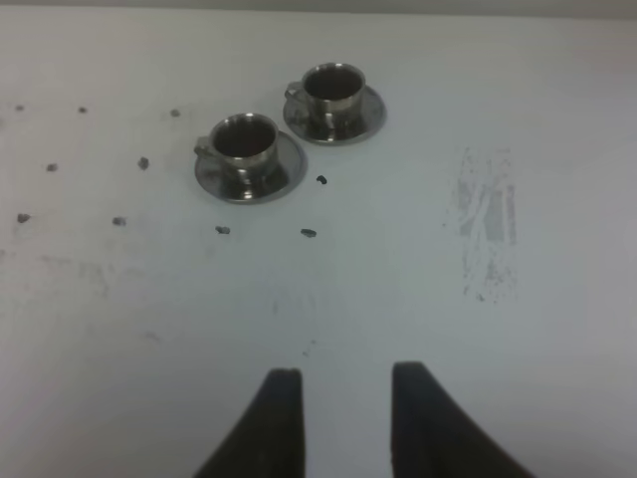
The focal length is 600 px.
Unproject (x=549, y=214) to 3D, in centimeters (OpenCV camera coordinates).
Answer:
(18.1, -2.0, 48.2)

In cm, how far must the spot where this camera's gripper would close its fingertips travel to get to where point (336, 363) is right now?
29.0

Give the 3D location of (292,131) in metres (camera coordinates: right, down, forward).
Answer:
(-0.027, -0.102, 0.569)

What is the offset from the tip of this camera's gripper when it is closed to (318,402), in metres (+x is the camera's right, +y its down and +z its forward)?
(-0.004, 0.074, 0.268)

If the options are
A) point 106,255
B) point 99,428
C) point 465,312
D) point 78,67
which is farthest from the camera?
point 78,67

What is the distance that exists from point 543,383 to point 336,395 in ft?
0.429

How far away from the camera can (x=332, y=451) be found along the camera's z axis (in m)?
0.367

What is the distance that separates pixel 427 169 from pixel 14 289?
0.344m

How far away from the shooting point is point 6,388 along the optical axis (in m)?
0.408

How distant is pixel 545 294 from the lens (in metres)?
0.432

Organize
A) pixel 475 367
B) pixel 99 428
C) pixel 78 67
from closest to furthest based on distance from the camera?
1. pixel 99 428
2. pixel 475 367
3. pixel 78 67

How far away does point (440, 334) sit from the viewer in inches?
16.38

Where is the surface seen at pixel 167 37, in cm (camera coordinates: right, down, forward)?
(-17.3, -22.9, 69.2)

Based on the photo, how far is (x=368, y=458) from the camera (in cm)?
36.3

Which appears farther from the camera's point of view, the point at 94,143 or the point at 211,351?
the point at 94,143

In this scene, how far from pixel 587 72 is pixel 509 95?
0.088 m

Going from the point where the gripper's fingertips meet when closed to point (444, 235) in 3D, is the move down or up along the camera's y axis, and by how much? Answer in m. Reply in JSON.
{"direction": "up", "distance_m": 0.033}

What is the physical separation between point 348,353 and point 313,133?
0.227 m

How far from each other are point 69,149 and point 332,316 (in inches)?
12.29

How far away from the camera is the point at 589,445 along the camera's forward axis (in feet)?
0.319

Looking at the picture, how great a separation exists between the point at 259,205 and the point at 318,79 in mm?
139

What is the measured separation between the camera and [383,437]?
1.209 feet

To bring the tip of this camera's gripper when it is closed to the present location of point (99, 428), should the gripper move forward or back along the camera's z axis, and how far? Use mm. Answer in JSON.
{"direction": "back", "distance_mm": 27}

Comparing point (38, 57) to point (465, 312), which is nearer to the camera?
point (465, 312)

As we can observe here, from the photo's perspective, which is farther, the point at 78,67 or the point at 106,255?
the point at 78,67

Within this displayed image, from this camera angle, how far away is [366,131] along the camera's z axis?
21.78 inches

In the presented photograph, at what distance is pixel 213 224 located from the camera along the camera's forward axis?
496mm
